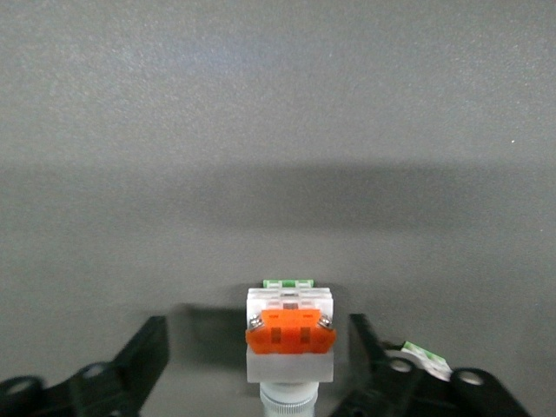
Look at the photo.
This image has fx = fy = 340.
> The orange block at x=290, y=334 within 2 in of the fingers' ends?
Yep.
